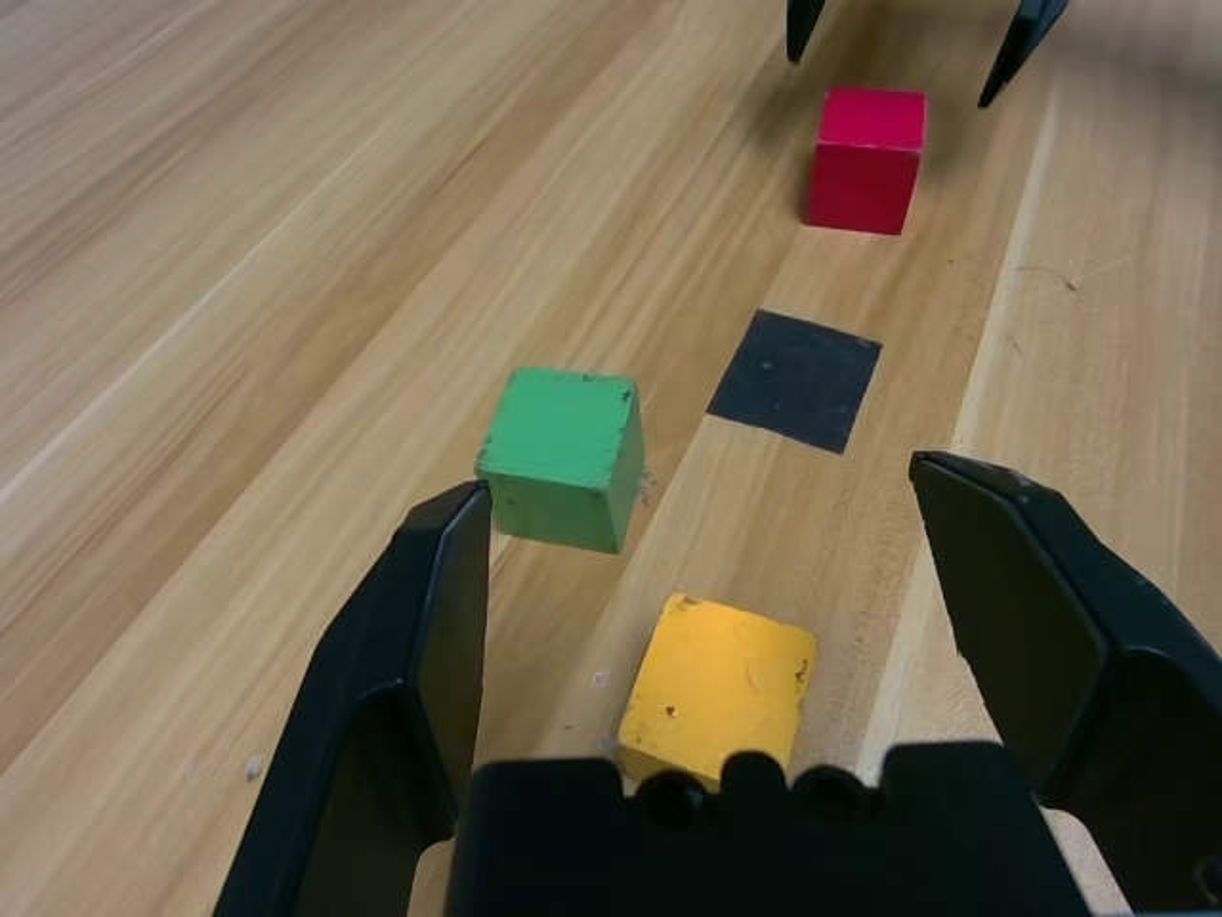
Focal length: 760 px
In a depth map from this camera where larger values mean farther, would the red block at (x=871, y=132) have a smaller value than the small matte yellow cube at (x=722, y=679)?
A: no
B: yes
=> A
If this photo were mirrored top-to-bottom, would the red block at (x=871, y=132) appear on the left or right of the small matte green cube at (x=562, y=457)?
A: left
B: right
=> B
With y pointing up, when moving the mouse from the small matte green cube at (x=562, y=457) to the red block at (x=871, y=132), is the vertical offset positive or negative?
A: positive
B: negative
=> A
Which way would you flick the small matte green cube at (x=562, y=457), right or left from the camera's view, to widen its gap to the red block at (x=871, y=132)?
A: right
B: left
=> B
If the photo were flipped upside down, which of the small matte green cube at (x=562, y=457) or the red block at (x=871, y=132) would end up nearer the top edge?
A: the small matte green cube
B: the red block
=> A
